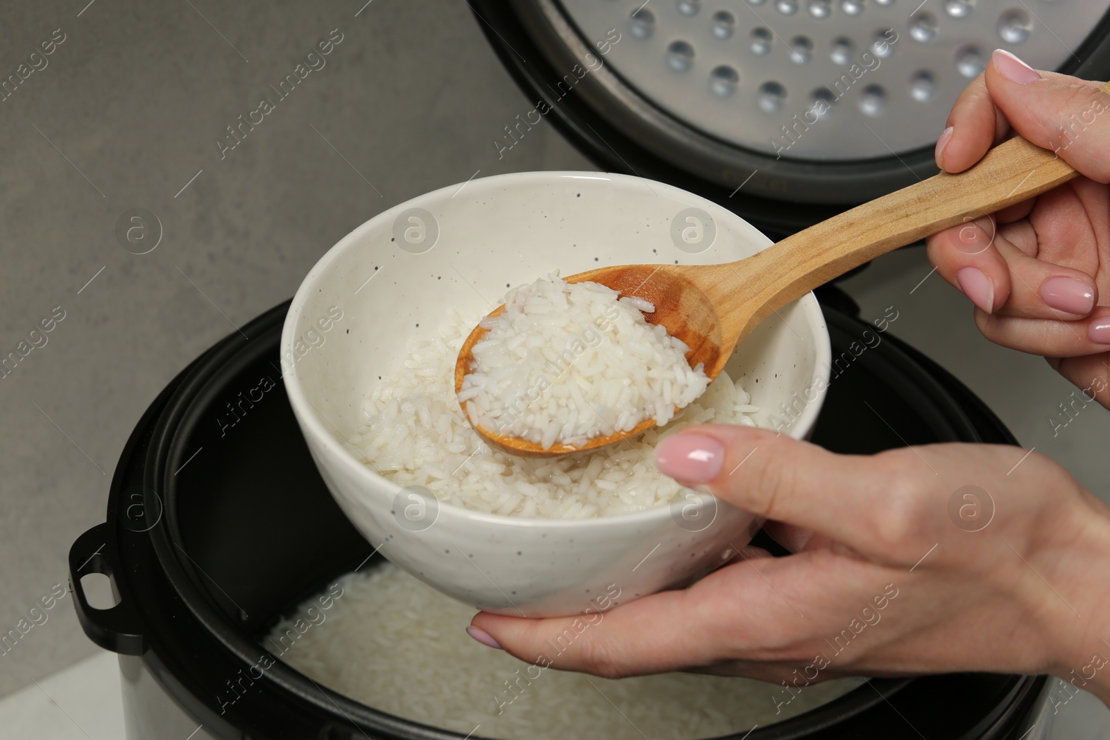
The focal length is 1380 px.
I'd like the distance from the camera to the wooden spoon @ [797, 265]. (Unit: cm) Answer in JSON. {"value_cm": 35.4}
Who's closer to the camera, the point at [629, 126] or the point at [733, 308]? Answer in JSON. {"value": "point at [733, 308]"}
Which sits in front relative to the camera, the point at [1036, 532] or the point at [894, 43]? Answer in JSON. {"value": "point at [1036, 532]"}
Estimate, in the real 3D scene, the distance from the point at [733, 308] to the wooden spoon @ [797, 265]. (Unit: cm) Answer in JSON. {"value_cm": 2.0}
